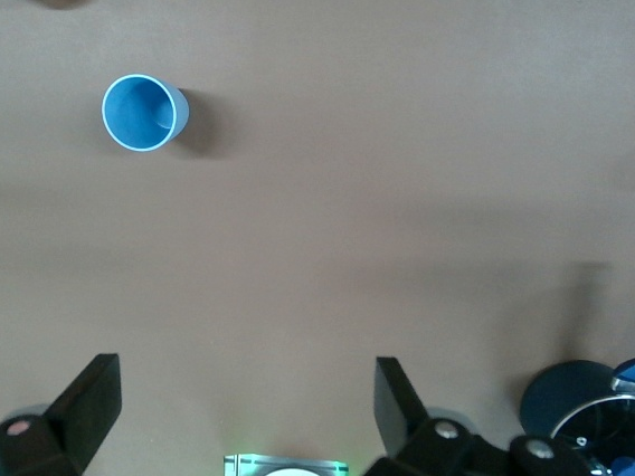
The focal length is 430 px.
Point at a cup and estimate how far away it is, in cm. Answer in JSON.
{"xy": [144, 110], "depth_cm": 53.8}
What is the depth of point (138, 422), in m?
0.679
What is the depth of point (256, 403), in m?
0.659
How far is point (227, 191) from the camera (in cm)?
57.5
